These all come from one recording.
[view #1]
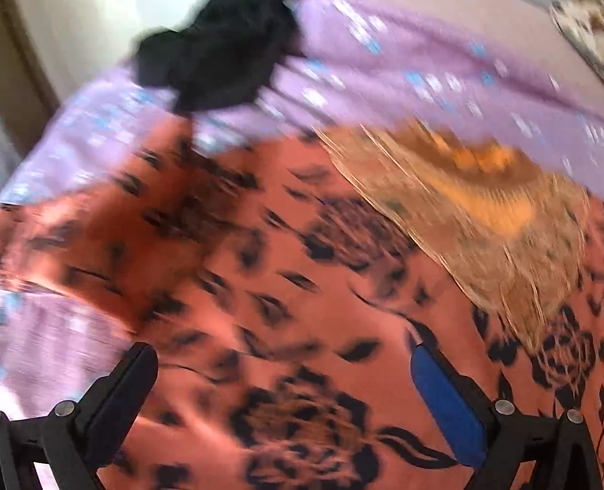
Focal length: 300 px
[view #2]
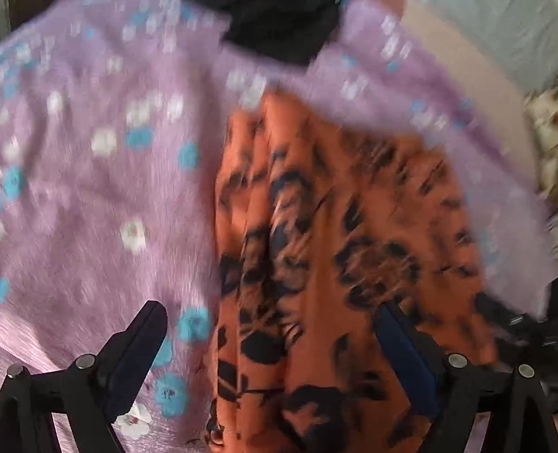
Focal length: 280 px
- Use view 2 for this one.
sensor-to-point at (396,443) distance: 9 centimetres
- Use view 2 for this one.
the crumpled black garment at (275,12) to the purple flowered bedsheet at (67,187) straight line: 35 centimetres
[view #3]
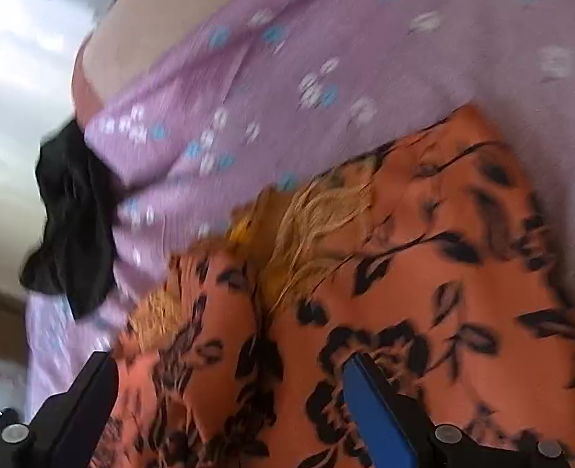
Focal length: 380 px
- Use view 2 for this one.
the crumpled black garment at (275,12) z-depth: 31 centimetres
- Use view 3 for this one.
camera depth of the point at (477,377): 14 centimetres
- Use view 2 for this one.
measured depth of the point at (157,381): 12 centimetres
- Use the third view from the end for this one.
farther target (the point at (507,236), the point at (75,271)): the point at (507,236)
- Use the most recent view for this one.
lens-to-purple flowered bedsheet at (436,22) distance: 26 centimetres
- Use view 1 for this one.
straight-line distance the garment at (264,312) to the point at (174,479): 10 centimetres
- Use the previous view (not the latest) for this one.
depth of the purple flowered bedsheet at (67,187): 15 centimetres
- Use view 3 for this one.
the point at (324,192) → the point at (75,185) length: 55 centimetres
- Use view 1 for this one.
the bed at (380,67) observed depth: 39 centimetres
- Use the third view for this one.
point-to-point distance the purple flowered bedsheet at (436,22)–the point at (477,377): 26 centimetres
